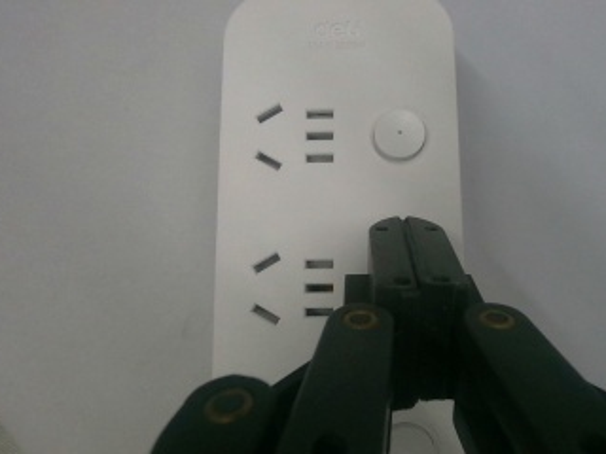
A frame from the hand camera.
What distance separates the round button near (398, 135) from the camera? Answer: Roughly 11.4 centimetres
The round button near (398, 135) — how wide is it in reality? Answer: Roughly 1.4 centimetres
